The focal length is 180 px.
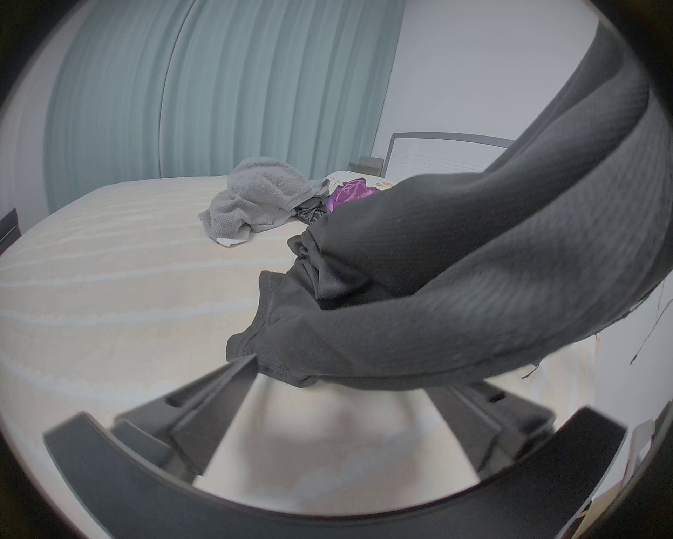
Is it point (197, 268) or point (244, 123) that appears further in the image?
point (244, 123)

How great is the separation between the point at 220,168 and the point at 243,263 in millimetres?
1358

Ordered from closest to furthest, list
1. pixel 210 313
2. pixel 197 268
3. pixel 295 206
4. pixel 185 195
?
pixel 210 313 < pixel 197 268 < pixel 295 206 < pixel 185 195

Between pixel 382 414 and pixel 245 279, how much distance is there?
0.184 metres

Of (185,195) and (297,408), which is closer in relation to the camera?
(297,408)

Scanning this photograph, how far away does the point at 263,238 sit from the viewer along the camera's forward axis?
0.941 ft

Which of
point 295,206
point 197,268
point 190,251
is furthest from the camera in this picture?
point 295,206

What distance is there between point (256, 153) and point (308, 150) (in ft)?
1.316

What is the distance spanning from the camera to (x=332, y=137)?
128.6 cm

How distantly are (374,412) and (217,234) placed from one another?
0.281 meters

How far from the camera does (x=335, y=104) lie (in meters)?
1.110

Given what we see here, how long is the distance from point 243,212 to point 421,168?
3.418 feet

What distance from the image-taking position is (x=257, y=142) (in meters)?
1.094

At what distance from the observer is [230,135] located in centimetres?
99.3

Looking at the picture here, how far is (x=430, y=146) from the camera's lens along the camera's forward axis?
835 mm

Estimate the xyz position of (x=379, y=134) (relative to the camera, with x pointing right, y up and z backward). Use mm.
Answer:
(365, 1143, -1300)

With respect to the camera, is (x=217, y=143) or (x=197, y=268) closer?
(x=197, y=268)

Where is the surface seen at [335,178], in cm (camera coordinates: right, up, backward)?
(0.0, 54.4, -102.0)

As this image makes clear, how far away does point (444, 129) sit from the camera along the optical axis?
747 millimetres

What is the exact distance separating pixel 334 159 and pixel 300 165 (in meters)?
0.321

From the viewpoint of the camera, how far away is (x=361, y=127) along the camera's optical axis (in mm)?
1298

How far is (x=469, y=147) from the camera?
0.628 metres

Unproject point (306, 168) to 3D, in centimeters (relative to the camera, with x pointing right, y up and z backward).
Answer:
(-23.6, 80.3, -133.5)
